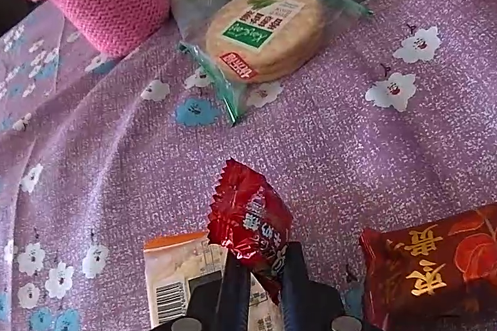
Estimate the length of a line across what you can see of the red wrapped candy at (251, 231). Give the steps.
Physical size ≈ 2.2 cm
Edge pixels: (231, 254), (282, 199)
Size in the image = √((282 − 231)² + (254 − 199)²) = 75 px
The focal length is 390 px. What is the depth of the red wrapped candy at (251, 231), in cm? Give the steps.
Depth = focal length × physical size / size in the image = 390 × 2.2 / 75 = 11.4 cm
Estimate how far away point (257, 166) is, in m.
0.181
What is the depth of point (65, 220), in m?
0.216
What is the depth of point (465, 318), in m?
0.110
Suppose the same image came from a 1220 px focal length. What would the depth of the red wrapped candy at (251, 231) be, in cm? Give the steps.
Depth = focal length × physical size / size in the image = 1220 × 2.2 / 75 = 35.8 cm
